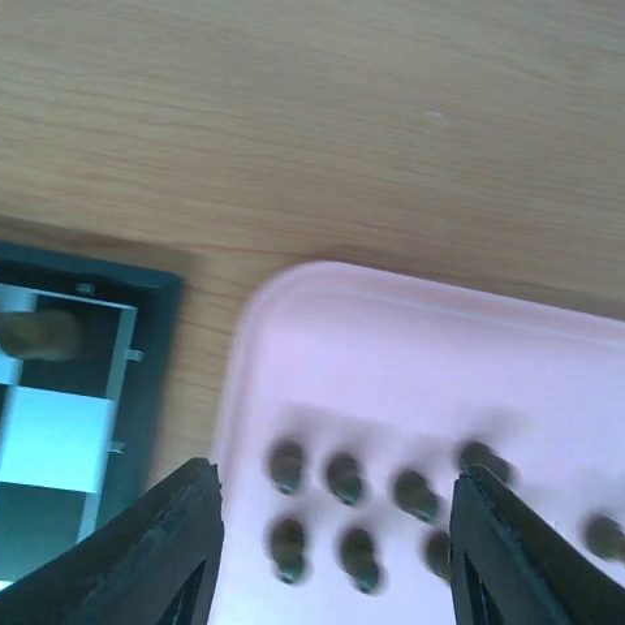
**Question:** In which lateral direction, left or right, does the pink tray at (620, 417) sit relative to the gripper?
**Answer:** Right.

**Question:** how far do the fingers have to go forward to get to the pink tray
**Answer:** 105 mm.

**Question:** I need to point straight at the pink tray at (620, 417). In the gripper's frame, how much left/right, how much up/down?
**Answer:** 118 mm right, then 62 mm down.

